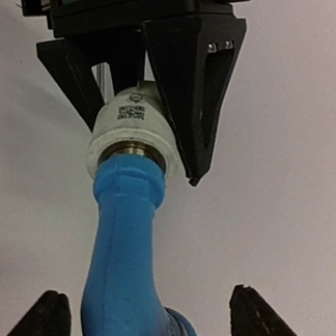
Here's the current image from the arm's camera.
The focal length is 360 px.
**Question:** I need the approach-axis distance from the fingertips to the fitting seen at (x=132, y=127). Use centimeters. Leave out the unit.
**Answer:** 6.0

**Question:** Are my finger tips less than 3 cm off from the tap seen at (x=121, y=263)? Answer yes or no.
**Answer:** Yes

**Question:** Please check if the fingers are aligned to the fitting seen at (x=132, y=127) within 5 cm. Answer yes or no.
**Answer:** Yes

